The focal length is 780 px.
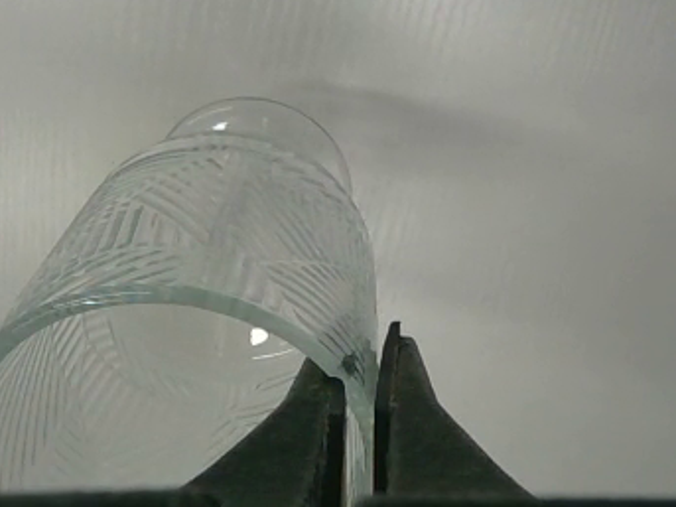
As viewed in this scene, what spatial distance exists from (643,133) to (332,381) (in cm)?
19.7

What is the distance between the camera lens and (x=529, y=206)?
0.278 m

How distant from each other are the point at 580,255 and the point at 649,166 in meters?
0.041

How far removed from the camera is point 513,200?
277mm

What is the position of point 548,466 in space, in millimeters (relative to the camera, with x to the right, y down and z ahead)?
(89, 90, 322)

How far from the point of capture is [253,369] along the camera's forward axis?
0.178 metres

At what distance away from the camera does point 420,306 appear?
0.293m

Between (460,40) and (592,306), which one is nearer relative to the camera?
(460,40)

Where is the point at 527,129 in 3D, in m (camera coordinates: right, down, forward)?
(0.066, -0.044, 0.267)

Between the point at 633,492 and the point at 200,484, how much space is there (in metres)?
0.297

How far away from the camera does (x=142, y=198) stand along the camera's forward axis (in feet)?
0.476

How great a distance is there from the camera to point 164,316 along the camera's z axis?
17.4cm

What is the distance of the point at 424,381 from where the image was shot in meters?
0.114

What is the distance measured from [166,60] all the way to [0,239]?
0.290 ft

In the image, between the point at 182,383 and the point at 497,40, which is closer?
the point at 182,383

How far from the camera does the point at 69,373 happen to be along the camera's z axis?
0.155 meters

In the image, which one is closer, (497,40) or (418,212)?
(497,40)
